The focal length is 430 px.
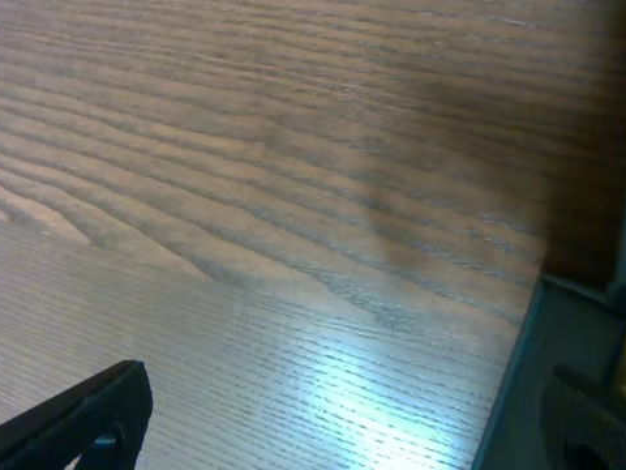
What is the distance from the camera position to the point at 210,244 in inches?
8.36

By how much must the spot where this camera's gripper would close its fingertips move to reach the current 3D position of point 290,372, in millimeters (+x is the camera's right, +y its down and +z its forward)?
(-16, 30, 104)

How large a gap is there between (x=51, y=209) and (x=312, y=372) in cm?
17.2

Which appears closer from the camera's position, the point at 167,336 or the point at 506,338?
the point at 506,338

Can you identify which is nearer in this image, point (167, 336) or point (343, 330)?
point (343, 330)

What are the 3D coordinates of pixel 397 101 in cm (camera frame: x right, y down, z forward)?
(3.7, -5.8, 18.2)

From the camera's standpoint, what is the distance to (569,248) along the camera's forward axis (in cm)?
16.0

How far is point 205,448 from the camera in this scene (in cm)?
21.4

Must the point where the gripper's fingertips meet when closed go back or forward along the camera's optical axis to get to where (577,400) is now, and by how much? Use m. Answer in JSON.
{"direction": "back", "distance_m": 0.019}

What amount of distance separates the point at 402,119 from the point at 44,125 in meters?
0.200

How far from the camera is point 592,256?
0.158 meters

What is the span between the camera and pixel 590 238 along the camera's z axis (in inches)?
6.22

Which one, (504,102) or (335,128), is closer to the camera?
(504,102)

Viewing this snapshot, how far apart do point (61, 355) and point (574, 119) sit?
280mm

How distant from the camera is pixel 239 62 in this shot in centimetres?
20.7

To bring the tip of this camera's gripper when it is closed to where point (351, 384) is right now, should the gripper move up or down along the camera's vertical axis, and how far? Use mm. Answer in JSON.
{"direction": "down", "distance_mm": 33}

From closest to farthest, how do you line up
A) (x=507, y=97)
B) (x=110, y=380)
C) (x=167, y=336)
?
1. (x=110, y=380)
2. (x=507, y=97)
3. (x=167, y=336)

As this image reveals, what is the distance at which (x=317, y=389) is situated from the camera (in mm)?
195

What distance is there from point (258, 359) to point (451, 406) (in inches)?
3.55

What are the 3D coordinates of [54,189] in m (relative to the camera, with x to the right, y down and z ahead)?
(-0.144, -0.025, 0.244)

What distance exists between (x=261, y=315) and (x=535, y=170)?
0.136m

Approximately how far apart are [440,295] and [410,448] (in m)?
0.068

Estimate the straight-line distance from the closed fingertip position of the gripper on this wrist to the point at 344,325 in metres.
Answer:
0.096

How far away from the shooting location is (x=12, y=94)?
25.4cm

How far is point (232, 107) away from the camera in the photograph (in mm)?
208

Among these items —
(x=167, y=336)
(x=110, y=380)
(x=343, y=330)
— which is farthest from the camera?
(x=167, y=336)

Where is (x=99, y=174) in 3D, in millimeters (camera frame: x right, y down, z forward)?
(-114, -32, 234)
